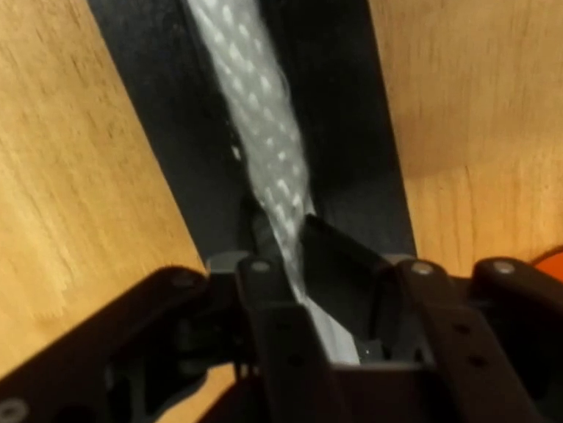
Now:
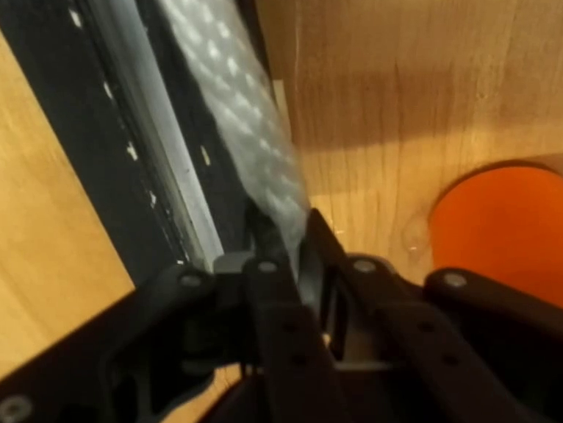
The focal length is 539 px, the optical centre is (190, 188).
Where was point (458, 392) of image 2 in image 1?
on the gripper
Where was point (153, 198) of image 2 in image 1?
hidden
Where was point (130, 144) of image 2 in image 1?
hidden
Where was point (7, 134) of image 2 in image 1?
[101, 253]
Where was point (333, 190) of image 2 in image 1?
hidden
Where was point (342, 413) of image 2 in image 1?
on the gripper
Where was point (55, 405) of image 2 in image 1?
on the gripper
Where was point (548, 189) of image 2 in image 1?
out of view
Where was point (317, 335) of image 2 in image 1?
on the gripper
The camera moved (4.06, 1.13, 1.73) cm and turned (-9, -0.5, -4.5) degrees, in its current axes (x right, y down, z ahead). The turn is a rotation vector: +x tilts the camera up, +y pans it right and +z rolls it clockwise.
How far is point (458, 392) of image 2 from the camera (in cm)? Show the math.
Match in image 1: it moves with the camera, so can't triangulate
Estimated depth ≈ 7.9 cm
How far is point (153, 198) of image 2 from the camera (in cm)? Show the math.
Match in image 1: hidden, so can't triangulate
Estimated depth ≈ 16.5 cm
